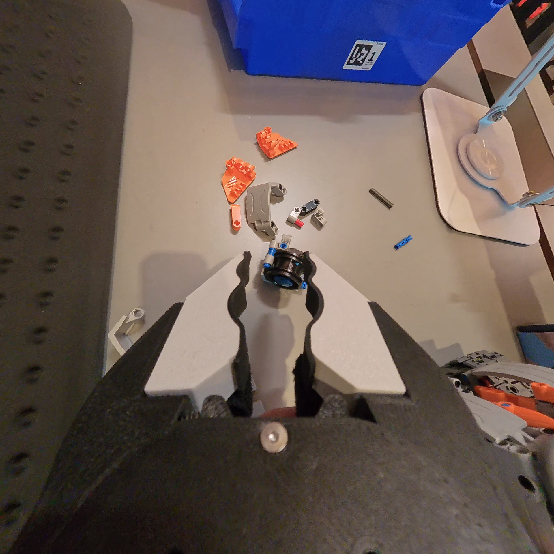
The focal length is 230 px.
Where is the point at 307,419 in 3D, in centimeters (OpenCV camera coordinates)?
(0.7, 3.2, 5.3)

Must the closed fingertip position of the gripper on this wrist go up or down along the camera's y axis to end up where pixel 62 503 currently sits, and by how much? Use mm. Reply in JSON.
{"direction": "down", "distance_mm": 57}

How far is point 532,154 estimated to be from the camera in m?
0.36

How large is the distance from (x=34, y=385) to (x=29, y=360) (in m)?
0.01

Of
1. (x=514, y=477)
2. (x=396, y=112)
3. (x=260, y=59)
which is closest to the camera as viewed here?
(x=514, y=477)

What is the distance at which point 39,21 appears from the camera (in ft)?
0.62

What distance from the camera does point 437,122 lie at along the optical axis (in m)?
0.32

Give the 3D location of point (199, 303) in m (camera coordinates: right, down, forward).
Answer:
(-0.031, 0.011, 0.091)

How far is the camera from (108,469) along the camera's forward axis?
47 mm

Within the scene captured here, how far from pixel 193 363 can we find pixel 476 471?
7.1cm

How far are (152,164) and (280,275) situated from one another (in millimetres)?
150

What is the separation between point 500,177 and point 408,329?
271 millimetres

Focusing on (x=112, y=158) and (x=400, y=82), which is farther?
(x=400, y=82)

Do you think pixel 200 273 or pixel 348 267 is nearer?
pixel 200 273

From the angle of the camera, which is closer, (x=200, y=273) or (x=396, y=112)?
(x=200, y=273)

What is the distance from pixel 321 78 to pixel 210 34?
5.23 inches

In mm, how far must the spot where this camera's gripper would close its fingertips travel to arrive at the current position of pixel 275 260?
33

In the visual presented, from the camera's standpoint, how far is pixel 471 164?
30.4cm

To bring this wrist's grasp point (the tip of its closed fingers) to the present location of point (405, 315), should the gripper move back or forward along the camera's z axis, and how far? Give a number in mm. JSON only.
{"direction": "forward", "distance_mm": 80}

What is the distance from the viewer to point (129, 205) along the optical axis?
0.624ft

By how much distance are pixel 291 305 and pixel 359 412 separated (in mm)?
140

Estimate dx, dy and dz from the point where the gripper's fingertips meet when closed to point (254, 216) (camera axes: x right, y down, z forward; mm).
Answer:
(-21, -39, 55)

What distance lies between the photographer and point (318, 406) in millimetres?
180

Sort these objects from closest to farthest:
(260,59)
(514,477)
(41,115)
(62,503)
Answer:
(62,503) → (514,477) → (41,115) → (260,59)

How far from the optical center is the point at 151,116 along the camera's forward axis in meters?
0.21

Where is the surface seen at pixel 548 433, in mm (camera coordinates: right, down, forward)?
(133, 77, 114)

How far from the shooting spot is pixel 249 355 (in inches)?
7.29
